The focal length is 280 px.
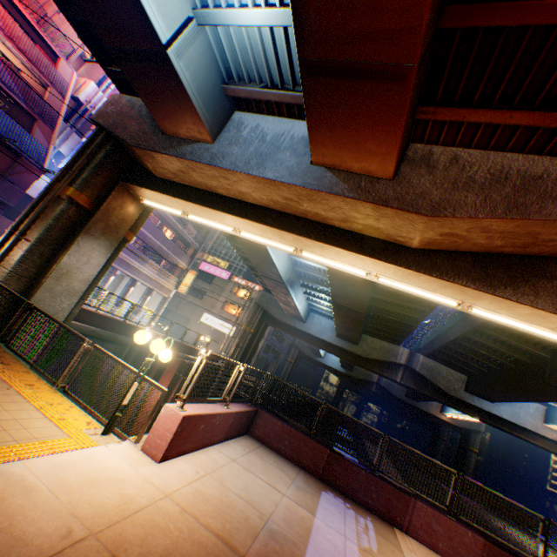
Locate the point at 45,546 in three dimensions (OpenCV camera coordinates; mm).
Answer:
(-2345, 2695, 2805)

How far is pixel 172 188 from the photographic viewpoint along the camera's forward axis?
33.7ft

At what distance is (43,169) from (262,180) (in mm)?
19773

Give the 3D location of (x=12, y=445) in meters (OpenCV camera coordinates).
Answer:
(-3.71, 2.33, 3.89)

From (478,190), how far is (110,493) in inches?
341

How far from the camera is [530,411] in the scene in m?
21.7

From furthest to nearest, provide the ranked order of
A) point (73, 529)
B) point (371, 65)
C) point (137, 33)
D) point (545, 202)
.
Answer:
point (137, 33)
point (545, 202)
point (371, 65)
point (73, 529)

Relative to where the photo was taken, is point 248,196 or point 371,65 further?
point 248,196

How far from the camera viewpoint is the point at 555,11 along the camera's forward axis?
4.23m

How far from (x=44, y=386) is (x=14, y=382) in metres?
0.58

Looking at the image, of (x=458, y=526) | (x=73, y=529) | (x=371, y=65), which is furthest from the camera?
(x=458, y=526)

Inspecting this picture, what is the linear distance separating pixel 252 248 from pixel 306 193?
28.1 feet

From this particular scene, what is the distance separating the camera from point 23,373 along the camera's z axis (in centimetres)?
611

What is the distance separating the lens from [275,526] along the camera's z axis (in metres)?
5.19

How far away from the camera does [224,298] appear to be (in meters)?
45.1

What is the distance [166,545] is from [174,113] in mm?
9627

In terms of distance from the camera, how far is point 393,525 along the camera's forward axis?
8289mm

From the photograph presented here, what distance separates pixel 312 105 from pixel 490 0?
319cm

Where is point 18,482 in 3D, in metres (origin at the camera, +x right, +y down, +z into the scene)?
(-3.14, 2.47, 3.37)

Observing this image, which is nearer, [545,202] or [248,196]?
[545,202]

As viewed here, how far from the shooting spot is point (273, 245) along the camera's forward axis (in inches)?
389

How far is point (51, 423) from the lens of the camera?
16.0 feet
